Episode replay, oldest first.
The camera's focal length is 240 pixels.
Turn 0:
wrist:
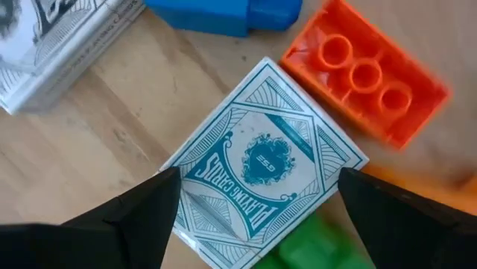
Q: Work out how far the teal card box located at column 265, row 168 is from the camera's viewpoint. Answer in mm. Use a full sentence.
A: In this image, the depth of the teal card box located at column 265, row 168 is roughly 104 millimetres.
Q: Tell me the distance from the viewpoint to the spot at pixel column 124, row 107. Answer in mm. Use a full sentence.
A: The distance from the camera to the spot at pixel column 124, row 107 is 110 millimetres.
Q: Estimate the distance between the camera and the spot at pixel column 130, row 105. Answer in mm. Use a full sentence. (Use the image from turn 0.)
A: The estimated depth of the spot at pixel column 130, row 105 from the camera is 110 millimetres.
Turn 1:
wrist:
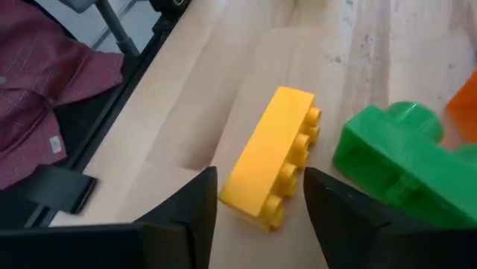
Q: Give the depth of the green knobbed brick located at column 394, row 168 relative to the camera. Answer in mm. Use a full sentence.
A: The camera is separated from the green knobbed brick located at column 394, row 168 by 96 millimetres.
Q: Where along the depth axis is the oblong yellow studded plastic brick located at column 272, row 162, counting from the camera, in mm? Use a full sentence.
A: Judging by eye, the oblong yellow studded plastic brick located at column 272, row 162 is 103 millimetres from the camera.
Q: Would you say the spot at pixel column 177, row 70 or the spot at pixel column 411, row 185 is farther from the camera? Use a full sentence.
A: Depth comparison of the spot at pixel column 177, row 70 and the spot at pixel column 411, row 185: the farther is the spot at pixel column 177, row 70.
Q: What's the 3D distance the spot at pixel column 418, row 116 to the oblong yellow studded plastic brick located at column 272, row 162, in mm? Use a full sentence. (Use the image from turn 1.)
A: The direct distance between the spot at pixel column 418, row 116 and the oblong yellow studded plastic brick located at column 272, row 162 works out to 65 millimetres.
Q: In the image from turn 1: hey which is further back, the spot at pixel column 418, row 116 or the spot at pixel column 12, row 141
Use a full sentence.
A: For the spot at pixel column 418, row 116 versus the spot at pixel column 12, row 141, the deeper object is the spot at pixel column 12, row 141.
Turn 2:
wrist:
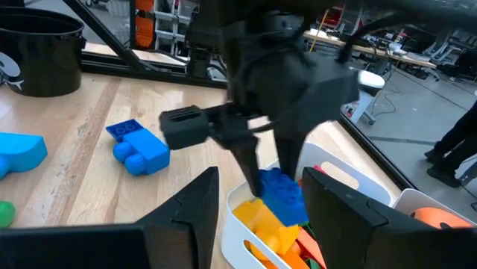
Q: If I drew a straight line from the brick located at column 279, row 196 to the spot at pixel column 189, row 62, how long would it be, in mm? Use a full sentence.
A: A straight line from the brick located at column 279, row 196 to the spot at pixel column 189, row 62 would be 464 millimetres long.
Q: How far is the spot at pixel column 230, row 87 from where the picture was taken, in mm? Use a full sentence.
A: In this image, the depth of the spot at pixel column 230, row 87 is roughly 196 millimetres.
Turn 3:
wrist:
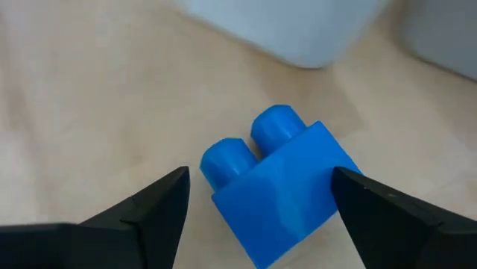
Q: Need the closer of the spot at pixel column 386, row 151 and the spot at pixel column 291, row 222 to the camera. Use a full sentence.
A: Of the two, the spot at pixel column 386, row 151 and the spot at pixel column 291, row 222, the one nearest the camera is the spot at pixel column 291, row 222.
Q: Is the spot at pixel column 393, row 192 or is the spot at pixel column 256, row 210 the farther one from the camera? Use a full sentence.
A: Of the spot at pixel column 393, row 192 and the spot at pixel column 256, row 210, the one farther from the camera is the spot at pixel column 256, row 210.
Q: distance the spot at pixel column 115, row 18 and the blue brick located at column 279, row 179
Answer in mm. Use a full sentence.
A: The spot at pixel column 115, row 18 and the blue brick located at column 279, row 179 are 132 millimetres apart.
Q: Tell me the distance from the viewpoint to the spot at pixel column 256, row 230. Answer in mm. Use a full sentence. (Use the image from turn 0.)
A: The range from the camera to the spot at pixel column 256, row 230 is 108 millimetres.
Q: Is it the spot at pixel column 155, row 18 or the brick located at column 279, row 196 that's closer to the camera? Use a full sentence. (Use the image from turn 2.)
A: In the comparison between the spot at pixel column 155, row 18 and the brick located at column 279, row 196, the closer to the camera is the brick located at column 279, row 196.
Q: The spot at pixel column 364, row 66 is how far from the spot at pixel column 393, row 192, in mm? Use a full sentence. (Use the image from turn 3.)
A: Taking depth into account, the spot at pixel column 393, row 192 and the spot at pixel column 364, row 66 are 88 millimetres apart.
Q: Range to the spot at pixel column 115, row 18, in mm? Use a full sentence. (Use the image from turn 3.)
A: The camera is separated from the spot at pixel column 115, row 18 by 142 millimetres.
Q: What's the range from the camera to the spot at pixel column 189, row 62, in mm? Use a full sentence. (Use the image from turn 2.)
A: The z-distance from the camera to the spot at pixel column 189, row 62 is 588 millimetres.
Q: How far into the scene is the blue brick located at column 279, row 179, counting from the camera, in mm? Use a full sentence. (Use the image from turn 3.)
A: In camera coordinates, the blue brick located at column 279, row 179 has a depth of 108 millimetres.
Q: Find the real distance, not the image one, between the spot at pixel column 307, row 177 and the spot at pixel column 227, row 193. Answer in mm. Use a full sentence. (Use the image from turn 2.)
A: In the real scene, the spot at pixel column 307, row 177 and the spot at pixel column 227, row 193 are separated by 266 millimetres, point to point.
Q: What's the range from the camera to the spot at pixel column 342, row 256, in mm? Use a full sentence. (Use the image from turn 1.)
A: The depth of the spot at pixel column 342, row 256 is 75 millimetres.
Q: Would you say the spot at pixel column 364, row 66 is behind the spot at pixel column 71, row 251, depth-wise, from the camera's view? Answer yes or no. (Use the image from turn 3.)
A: Yes
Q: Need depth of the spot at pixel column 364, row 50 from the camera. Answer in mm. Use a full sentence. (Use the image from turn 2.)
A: The camera depth at the spot at pixel column 364, row 50 is 2238 millimetres.
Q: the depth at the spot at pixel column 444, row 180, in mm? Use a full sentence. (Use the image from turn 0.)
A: Along the camera's viewing axis, the spot at pixel column 444, row 180 is 113 millimetres out.
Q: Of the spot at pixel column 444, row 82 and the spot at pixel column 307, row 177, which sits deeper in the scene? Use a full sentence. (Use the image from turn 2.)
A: Comparing the spot at pixel column 444, row 82 with the spot at pixel column 307, row 177, the object at greater depth is the spot at pixel column 444, row 82.
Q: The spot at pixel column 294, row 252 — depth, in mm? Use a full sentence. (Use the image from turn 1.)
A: Looking through the camera, the spot at pixel column 294, row 252 is about 112 millimetres away.
